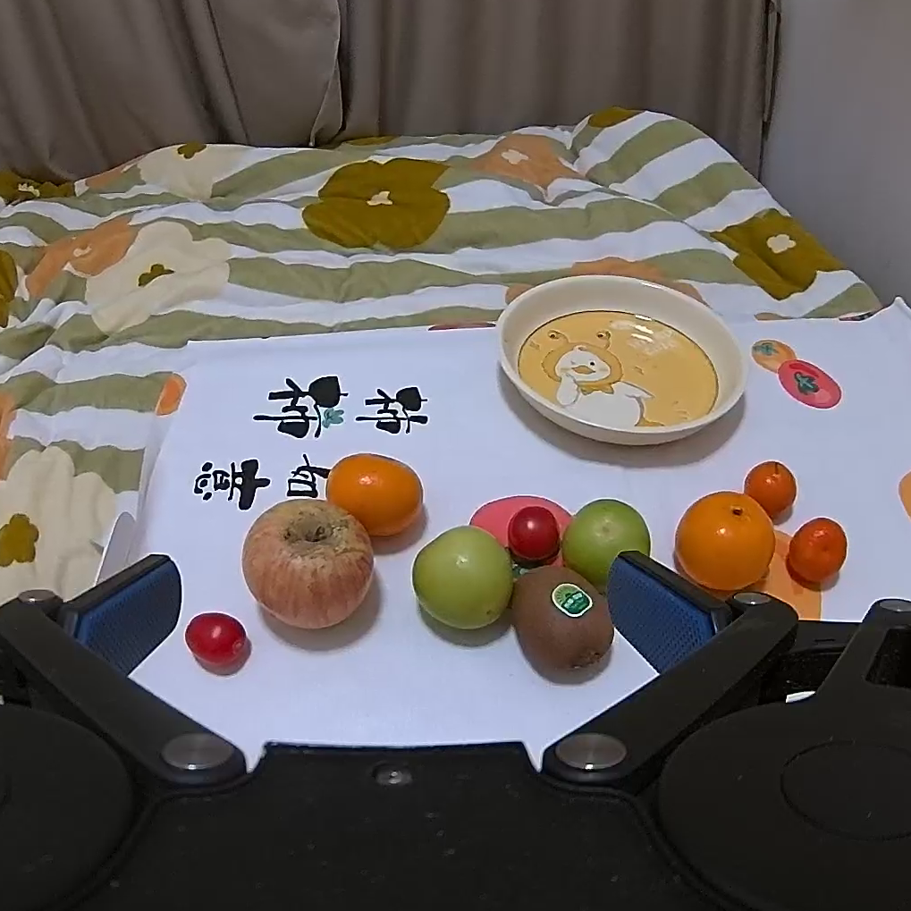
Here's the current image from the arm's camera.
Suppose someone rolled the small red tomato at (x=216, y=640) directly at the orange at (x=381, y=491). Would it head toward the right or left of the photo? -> right
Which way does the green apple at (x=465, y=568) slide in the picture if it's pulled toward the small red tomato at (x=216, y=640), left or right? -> left
